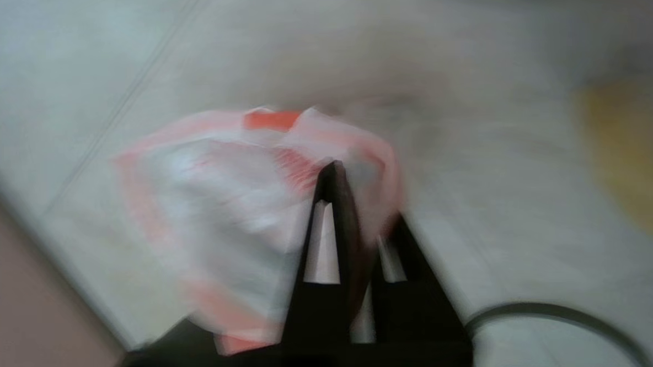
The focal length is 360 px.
quick q: point <596, 184> under 10 inches from the cam? Write 1 for yes and 0 for no.
Answer:
0
quick q: point <416, 135> under 8.6 inches from the cam? Write 1 for yes and 0 for no.
Answer:
0
quick q: point <465, 224> under 10 inches from the cam? Write 1 for yes and 0 for no.
Answer:
0
quick q: point <472, 171> under 7 inches from the cam? Write 1 for yes and 0 for no.
Answer:
0
quick q: point <550, 12> under 29 inches from the cam? Write 1 for yes and 0 for no.
Answer:
1
quick q: point <644, 131> under 20 inches from the cam? Write 1 for yes and 0 for no.
Answer:
1
Point <465, 224> to point <596, 184>, how far?
Answer:
5.8 inches
